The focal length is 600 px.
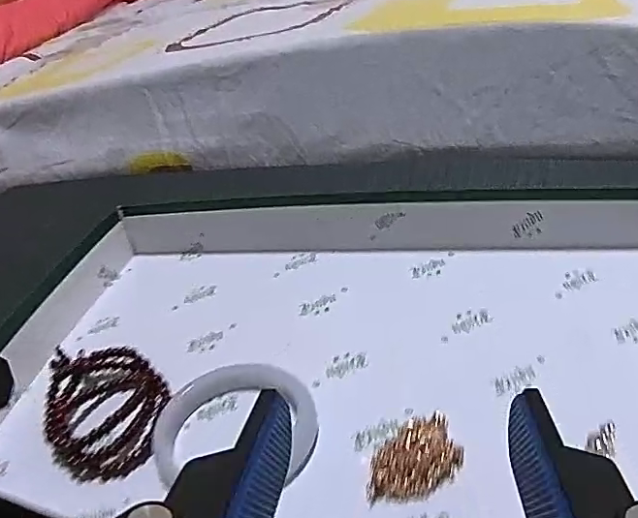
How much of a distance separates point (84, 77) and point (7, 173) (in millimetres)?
160

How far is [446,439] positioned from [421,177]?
10.18 inches

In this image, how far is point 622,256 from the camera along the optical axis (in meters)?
0.275

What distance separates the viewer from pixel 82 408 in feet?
0.844

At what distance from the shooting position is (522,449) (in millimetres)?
104

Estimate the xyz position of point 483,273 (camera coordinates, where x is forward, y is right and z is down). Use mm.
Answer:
(290, 82, 7)

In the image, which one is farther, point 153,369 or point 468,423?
point 153,369

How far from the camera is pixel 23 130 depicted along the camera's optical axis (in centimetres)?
67.0

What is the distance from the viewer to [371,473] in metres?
0.206

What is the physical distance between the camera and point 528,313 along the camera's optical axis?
25.8 cm

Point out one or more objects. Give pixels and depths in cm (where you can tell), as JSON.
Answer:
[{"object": "dark red bead necklace", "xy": [102, 413]}, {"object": "white bangle", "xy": [218, 399]}, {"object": "white printed tray", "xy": [402, 229], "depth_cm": 31.7}]

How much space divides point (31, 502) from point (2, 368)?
95 mm

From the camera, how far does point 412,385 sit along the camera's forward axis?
0.239 meters

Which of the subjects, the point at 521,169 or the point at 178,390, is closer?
the point at 178,390

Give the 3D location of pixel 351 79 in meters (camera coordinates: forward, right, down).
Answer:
(0.496, 0.026, -0.154)

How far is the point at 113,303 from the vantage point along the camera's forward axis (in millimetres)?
342

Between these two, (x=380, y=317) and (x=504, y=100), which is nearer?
(x=380, y=317)

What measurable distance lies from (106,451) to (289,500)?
8.6cm
